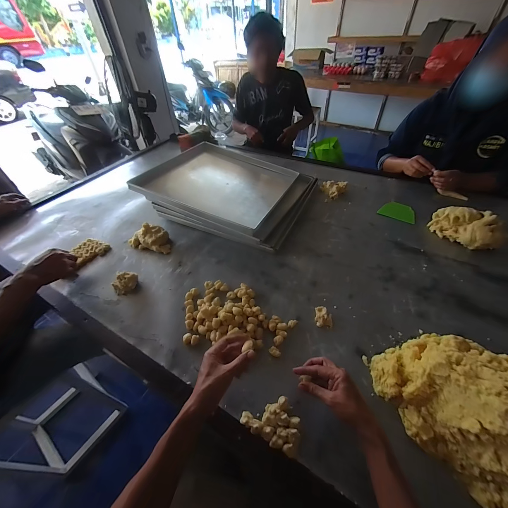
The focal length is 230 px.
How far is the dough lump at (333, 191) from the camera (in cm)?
99.6
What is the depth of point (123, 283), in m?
0.663
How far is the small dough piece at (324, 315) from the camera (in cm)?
58.3
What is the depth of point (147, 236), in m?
0.768
